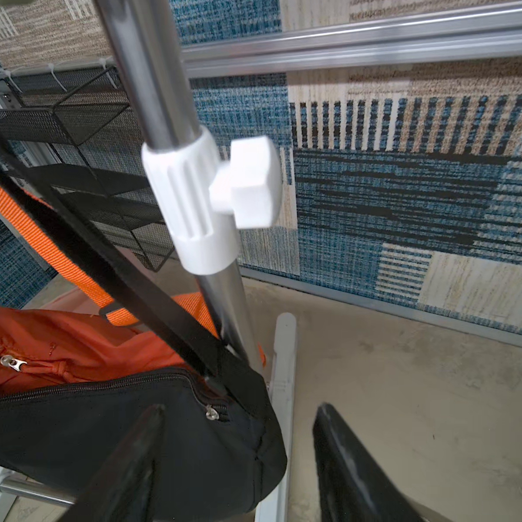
How far vertically does the strap at pixel (115, 269) sit from the gripper's forward line, in the gripper's own frame? A rough figure will do.
Just 3 cm up.
Check: the strap at pixel (115, 269) lies to the left of the end effector? Return a boolean.
True
Give me the depth of the strap at pixel (115, 269). A rough figure will do.
Approximately 13 cm.
